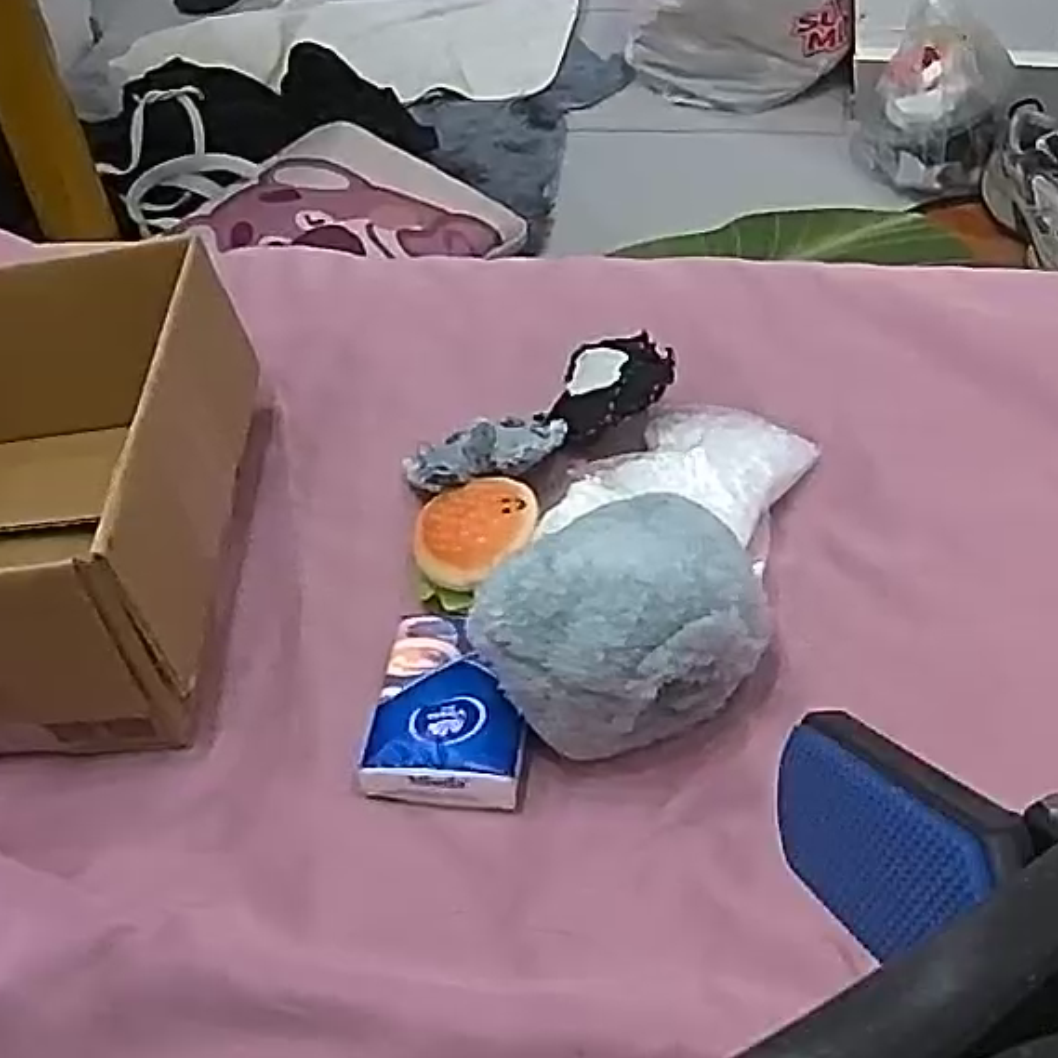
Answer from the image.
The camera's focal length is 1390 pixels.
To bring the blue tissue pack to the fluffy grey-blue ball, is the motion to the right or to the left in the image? right
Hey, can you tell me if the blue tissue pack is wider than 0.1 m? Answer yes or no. no
